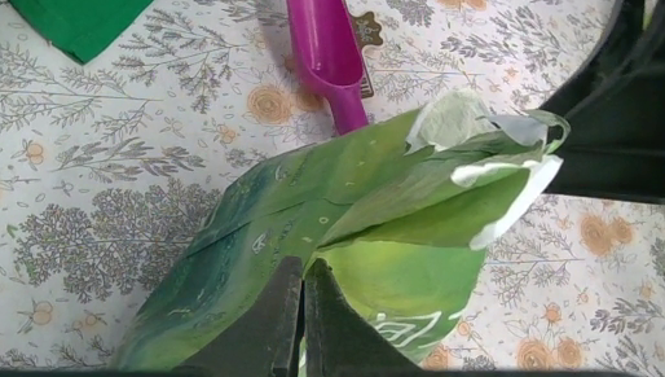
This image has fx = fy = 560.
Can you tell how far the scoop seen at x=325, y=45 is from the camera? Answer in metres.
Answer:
Approx. 0.501 metres.
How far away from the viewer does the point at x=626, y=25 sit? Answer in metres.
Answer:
Approx. 0.309 metres.
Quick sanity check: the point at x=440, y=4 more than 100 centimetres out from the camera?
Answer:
No.
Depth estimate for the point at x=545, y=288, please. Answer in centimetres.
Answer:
Approx. 53.1 centimetres.
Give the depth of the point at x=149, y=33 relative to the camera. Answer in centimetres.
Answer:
Approx. 46.8 centimetres.
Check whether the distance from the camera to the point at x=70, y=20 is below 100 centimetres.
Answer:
Yes.
